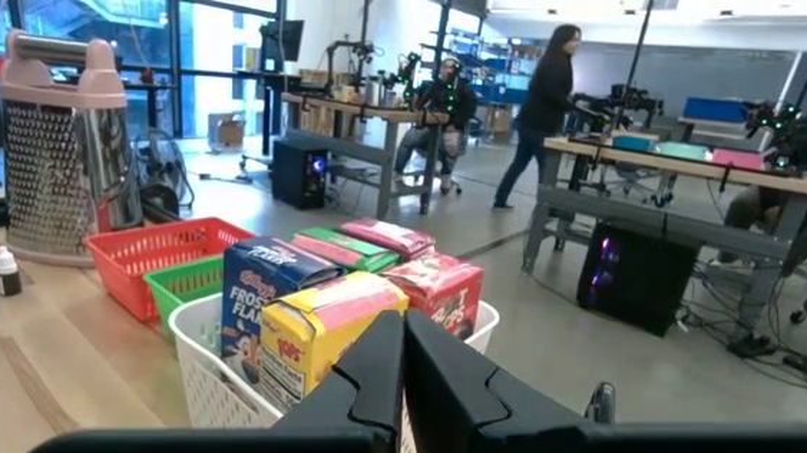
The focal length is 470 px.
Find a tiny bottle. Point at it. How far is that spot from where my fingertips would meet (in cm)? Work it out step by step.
Where the fingertips would meet: at (412, 337), depth ≈ 10.9 cm
Tiny bottle: at (5, 263), depth ≈ 44.3 cm
Forward = object depth - fingertip depth = 44.3 - 10.9 = 33.4 cm
Right of the fingertips ≈ -36.0 cm
Down from the fingertips ≈ -1.4 cm
Distance = sqrt(forward^2 + right^2 + down^2) = sqrt(33.4^2 + (-36.0)^2 + (-1.4)^2) = 49.1 cm
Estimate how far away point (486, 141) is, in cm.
415.7
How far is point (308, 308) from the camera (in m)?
0.22
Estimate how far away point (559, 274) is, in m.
2.46
